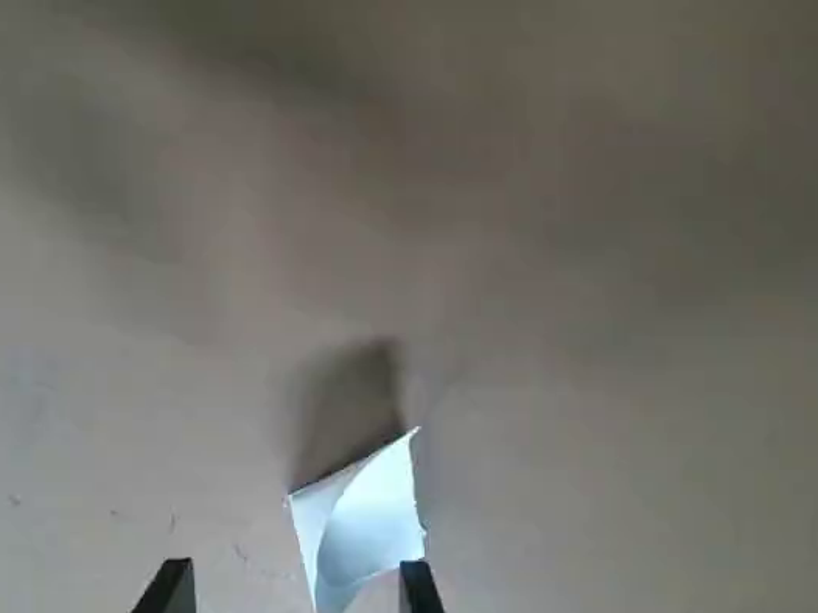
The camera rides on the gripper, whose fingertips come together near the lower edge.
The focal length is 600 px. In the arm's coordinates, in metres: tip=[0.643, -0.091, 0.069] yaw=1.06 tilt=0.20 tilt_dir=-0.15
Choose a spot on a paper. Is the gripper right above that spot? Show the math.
Paper: pixel (356, 525)
Where the gripper would land: (297, 472)
Offset right in the picture: about 0.021 m
Offset up in the picture: about -0.018 m
Picture right, in the arm's axes = (cos(yaw), sin(yaw)) = (cos(1.06), sin(1.06)) = (0.489, 0.872)
Picture up, in the arm's axes = (-sin(yaw), cos(yaw)) = (-0.872, 0.489)
Move = offset right * picture right + offset up * picture up = 0.021 * (0.489, 0.872) + (-0.018) * (-0.872, 0.489) = (0.026, 0.010) m
New position = tip + move = (0.643, -0.091) + (0.026, 0.010) = (0.669, -0.081) m
Length of the move = sqrt(0.026^2 + 0.010^2) = 0.028 m
Lined up (within 0.02 m)? 0.028 >= 0.02, so no
